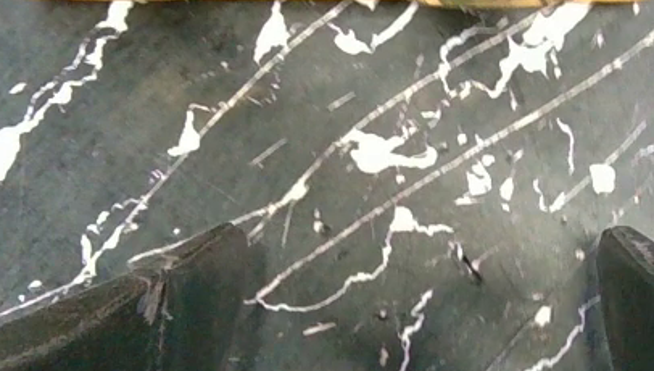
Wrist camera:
1. Point <139, 362> is how far from the camera?
10.6 centimetres
2. Along the viewing direction, how far away is point <58, 133>?
18.9 centimetres
3. What's the range from the camera to point <74, 179>?
18.6 centimetres
